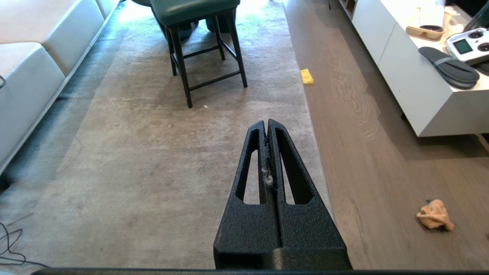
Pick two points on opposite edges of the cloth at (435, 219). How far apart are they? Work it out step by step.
True size: about 10.9 cm
Endpoints: (425, 226), (447, 212)
Apparent size = sqrt((447 - 425)^2 + (226 - 212)^2) = 26 px
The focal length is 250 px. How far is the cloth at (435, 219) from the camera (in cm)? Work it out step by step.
Distance from the camera = focal length * true size / apparent size = 250 * 10.9 / 26 = 104.8 cm
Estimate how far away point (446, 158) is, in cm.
125.6
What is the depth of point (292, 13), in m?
2.29
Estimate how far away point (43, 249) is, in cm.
108.6
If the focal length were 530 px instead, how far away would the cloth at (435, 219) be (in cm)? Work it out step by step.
Distance from the camera = focal length * true size / apparent size = 530 * 10.9 / 26 = 222.2 cm
